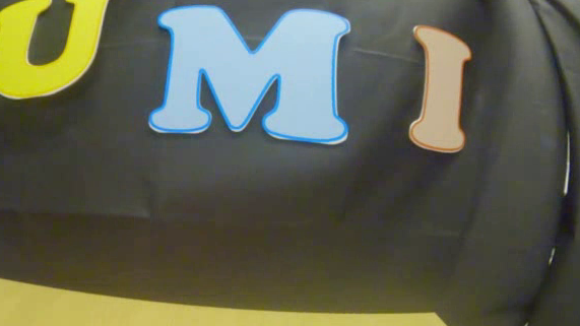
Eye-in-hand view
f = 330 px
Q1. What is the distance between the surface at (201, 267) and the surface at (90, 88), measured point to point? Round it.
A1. 45cm

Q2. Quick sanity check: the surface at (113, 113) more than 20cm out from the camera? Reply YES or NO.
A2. YES

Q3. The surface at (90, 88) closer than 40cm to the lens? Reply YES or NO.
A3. NO

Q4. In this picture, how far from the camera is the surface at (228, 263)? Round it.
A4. 57cm

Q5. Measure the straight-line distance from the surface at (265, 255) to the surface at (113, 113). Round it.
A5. 42cm

